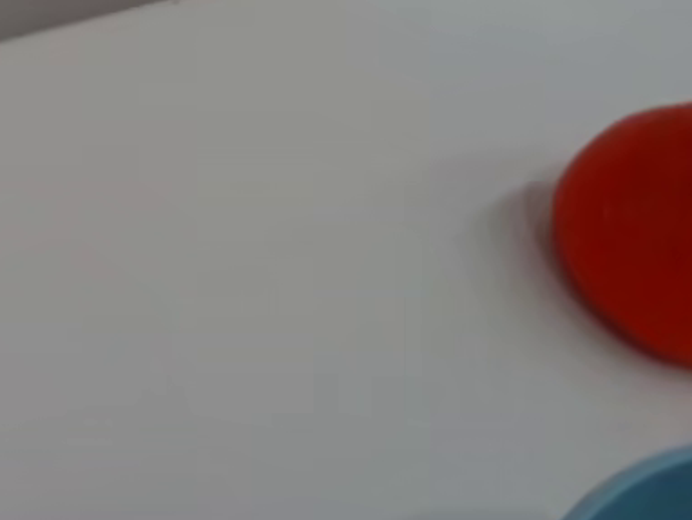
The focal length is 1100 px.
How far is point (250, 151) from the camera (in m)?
0.369
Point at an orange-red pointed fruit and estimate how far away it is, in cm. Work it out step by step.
Position in the image: (676, 254)
Opposite edges: (663, 107), (663, 361)
Span in the image = 361 - 107 = 254 px
Physical span ~ 7.8 cm
Depth = focal length * physical span / span in the image = 1100 * 7.8 / 254 = 33.8 cm
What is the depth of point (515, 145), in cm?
40.2
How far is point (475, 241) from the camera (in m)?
0.363
